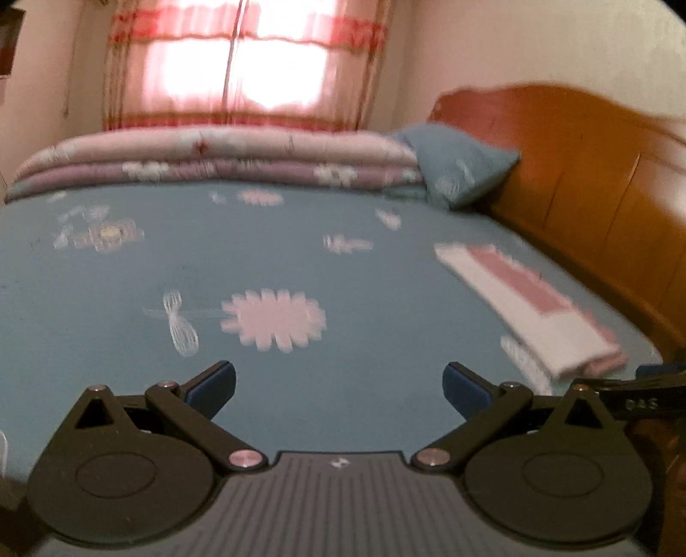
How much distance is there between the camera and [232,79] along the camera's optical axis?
1944mm

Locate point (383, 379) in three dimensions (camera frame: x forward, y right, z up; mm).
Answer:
(359, 52, -107)

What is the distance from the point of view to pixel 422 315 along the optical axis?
492 millimetres

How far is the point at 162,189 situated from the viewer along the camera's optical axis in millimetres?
911

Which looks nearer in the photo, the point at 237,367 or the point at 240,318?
the point at 237,367

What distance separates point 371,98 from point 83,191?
2239 mm

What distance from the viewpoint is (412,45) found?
205.4cm

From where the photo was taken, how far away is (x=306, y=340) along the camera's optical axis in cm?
39.7

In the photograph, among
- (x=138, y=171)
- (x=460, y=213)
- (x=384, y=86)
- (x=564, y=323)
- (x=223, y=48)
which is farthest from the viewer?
(x=384, y=86)

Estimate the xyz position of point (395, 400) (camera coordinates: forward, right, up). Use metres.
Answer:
(0.334, 0.063, -0.125)

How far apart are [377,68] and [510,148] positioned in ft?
5.505

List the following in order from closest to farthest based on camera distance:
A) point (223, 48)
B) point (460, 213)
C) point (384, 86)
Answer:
1. point (460, 213)
2. point (223, 48)
3. point (384, 86)

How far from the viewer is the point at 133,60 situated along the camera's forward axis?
5.292ft

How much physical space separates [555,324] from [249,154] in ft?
3.439

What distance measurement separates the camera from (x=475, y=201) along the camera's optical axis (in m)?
1.218

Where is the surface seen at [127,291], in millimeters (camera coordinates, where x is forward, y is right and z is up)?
(415, -328, -5)

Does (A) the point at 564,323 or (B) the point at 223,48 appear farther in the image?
(B) the point at 223,48

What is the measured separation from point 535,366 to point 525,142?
3.280ft

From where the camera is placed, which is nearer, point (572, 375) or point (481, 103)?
point (572, 375)

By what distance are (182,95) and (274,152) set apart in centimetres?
165.6

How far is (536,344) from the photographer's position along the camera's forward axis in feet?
1.428

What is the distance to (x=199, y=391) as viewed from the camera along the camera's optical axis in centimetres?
9.7

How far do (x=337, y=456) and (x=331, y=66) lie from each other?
2705 mm
